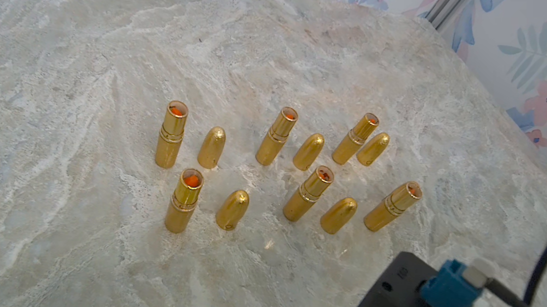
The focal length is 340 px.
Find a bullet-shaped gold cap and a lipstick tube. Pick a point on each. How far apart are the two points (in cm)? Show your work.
Bullet-shaped gold cap: at (233, 208), depth ≈ 26.3 cm
Lipstick tube: at (320, 179), depth ≈ 26.9 cm
Difference across the image ≈ 7.2 cm
Depth difference = 26.9 - 26.3 = 0.6 cm
Total distance = sqrt(difference across the image^2 + depth difference^2) = sqrt(7.2^2 + 0.6^2) = 7.2 cm
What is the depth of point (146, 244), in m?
0.253
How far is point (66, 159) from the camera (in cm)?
26.8
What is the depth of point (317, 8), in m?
0.566
